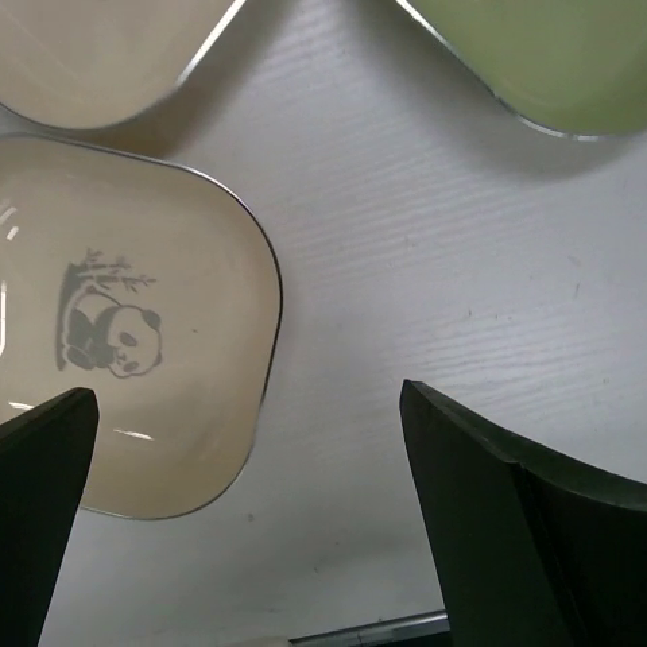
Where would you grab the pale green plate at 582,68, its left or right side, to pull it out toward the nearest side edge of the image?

Right.

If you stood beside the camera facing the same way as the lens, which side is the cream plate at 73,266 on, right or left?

Left.

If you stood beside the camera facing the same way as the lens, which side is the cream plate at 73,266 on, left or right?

Left.

